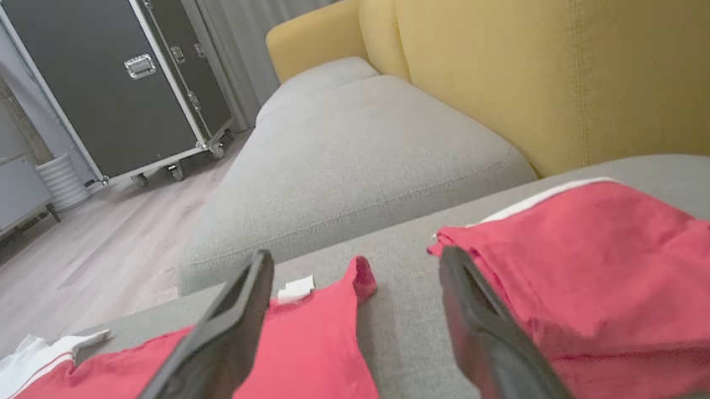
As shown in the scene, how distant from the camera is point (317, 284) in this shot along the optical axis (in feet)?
1.113

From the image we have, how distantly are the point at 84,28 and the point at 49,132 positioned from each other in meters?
1.351

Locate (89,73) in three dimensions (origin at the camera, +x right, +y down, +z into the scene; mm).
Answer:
(-1492, -709, 2327)

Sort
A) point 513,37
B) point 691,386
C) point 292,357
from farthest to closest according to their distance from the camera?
1. point 513,37
2. point 292,357
3. point 691,386

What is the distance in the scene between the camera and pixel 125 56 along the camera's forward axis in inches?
91.06

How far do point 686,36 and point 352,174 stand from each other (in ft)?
1.408

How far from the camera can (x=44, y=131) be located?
3124 millimetres

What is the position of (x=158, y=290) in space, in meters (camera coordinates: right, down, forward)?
(-0.629, 0.292, 1.297)

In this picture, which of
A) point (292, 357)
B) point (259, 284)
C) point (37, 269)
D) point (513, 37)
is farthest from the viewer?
point (37, 269)

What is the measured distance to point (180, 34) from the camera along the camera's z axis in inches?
108.18

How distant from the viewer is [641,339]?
169 mm

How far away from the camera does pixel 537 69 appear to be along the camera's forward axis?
1.788 ft

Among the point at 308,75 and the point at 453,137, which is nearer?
the point at 453,137

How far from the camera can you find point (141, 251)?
1.671 metres

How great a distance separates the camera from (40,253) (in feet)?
7.053

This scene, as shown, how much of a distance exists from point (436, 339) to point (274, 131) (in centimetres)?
92.0

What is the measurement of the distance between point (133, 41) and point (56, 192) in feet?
4.191

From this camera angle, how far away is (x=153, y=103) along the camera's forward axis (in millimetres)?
2418

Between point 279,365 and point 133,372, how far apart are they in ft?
0.418

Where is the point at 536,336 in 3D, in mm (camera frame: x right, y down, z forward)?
(79, 59, 175)

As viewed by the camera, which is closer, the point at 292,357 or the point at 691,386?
the point at 691,386

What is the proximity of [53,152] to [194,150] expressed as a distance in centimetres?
133.3

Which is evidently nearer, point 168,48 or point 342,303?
point 342,303
